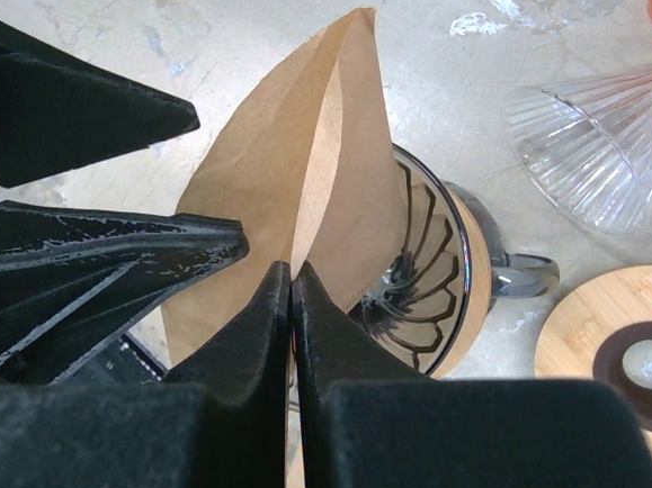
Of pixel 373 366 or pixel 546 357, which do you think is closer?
pixel 373 366

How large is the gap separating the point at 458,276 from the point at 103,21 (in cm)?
44.5

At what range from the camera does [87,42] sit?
466 millimetres

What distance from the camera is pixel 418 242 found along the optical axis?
0.19 metres

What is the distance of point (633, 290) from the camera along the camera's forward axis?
0.885ft

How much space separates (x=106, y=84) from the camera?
0.15 meters

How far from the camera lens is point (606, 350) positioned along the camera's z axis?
0.28m

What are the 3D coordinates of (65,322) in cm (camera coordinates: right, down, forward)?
(-7.2, 2.2, 13.0)

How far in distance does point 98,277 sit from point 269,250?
0.05 m

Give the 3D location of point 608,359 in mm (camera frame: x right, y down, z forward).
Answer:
(154, 63, 277)

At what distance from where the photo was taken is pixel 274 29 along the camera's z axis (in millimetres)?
378

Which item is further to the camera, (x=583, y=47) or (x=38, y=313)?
(x=583, y=47)

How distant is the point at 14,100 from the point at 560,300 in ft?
0.98

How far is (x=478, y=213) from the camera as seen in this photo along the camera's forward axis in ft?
1.03

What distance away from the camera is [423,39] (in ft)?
1.09

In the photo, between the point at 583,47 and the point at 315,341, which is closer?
the point at 315,341

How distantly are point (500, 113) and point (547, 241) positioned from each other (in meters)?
0.09

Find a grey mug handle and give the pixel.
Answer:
(524, 272)
